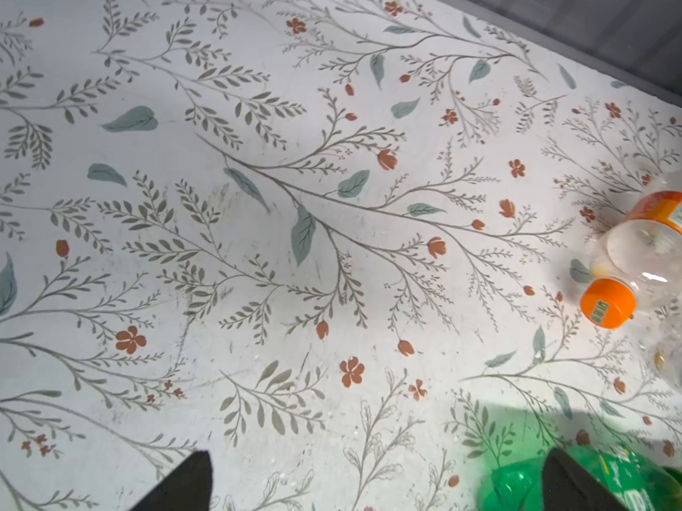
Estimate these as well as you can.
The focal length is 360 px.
If you covered the half of the photo that doesn't show the orange-label bottle at (676,209), which half would stay visible, right or left?
a. left
b. right
b
For a grab at the centre of this view, which way should the robot correct to get the orange cap at (609,299), right or left?
a. right
b. left
a
Should the gripper head right in the camera's view if it wants to get sideways closer to the orange cap at (609,299)?
a. yes
b. no
a
